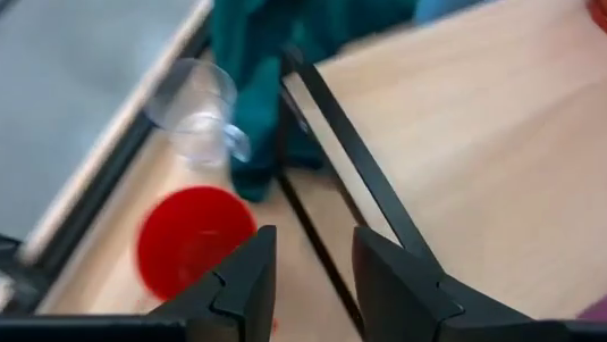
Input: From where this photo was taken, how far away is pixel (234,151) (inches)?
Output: 13.4
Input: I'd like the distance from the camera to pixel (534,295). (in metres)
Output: 0.183
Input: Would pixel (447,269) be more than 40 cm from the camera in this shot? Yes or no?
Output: no
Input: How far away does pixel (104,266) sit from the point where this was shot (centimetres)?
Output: 30.1
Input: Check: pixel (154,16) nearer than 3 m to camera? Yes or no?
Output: yes
